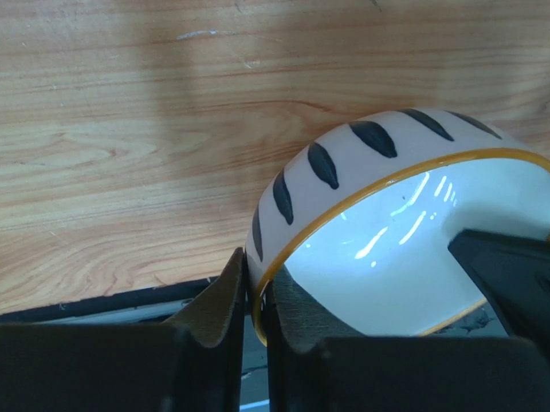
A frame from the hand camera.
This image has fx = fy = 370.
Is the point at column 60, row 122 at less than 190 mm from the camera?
yes
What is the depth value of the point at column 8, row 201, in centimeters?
around 13.6 cm
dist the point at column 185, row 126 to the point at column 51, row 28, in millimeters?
around 49 mm
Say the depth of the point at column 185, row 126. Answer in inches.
around 5.2 in
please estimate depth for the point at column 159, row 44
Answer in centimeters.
around 11.4 cm
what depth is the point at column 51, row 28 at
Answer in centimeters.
around 10.4 cm
